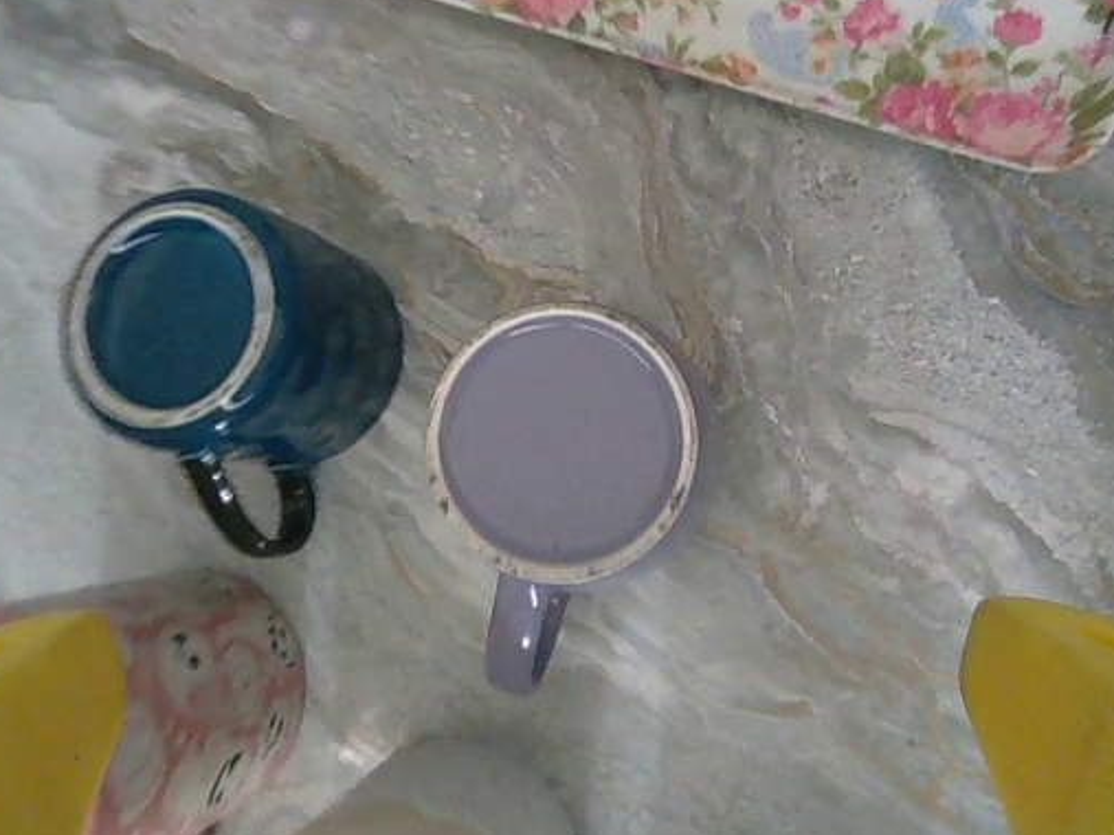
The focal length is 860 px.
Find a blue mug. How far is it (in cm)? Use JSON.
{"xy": [225, 332], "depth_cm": 25.5}
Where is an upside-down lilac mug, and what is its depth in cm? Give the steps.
Position in the image: (561, 444)
Edge pixels: (435, 390), (634, 564)
Size in the image = √((634 − 435)² + (564 − 390)²) = 264 px
Actual size ≈ 7.0 cm
Depth = focal length × actual size ÷ size in the image = 860 × 7.0 ÷ 264 = 22.8 cm
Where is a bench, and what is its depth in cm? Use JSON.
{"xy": [884, 453], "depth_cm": 29.0}
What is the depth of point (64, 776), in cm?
8.4
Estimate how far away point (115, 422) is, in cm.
25.7
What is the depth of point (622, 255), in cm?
32.2
